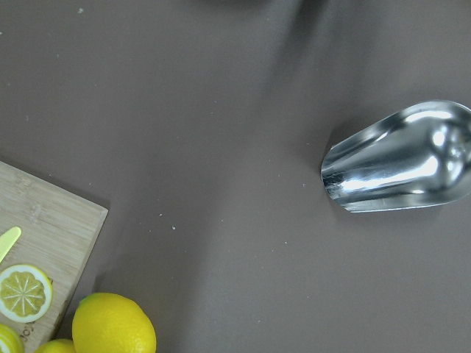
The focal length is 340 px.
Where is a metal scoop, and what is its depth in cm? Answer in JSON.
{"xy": [408, 161], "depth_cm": 33.2}
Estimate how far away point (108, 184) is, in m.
0.358
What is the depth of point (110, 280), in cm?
35.8
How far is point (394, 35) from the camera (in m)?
0.350
